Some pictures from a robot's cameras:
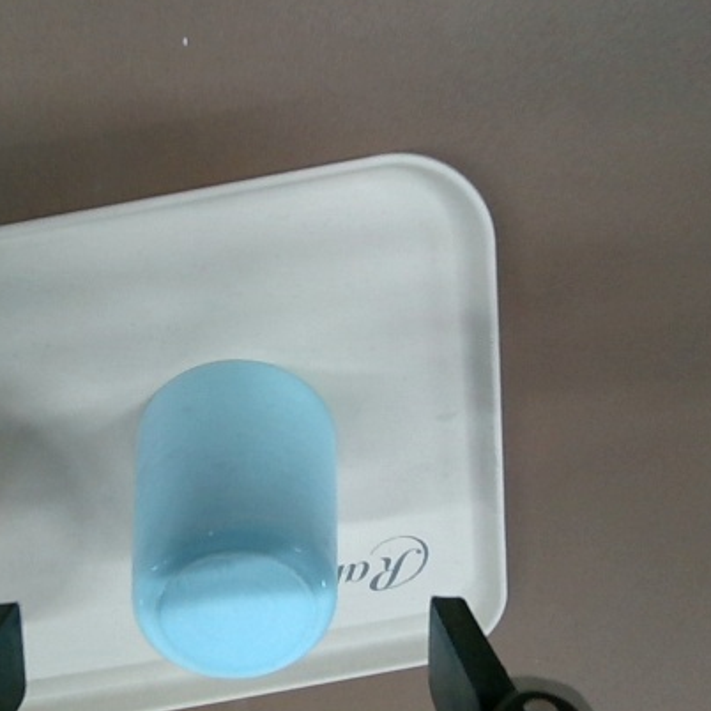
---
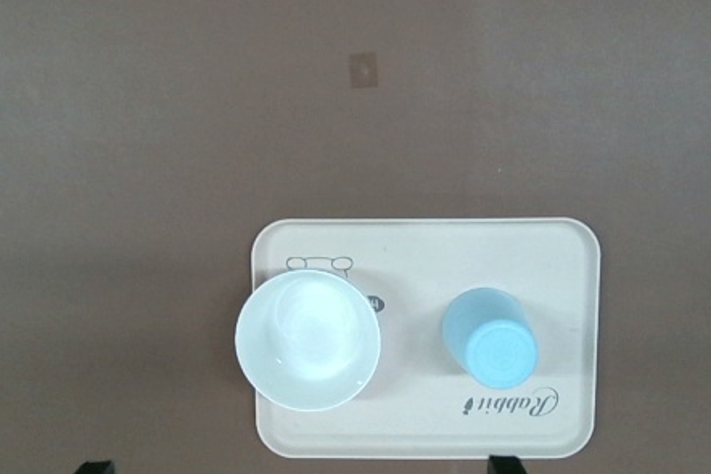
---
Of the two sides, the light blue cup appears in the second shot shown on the right.
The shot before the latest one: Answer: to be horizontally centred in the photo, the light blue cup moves right.
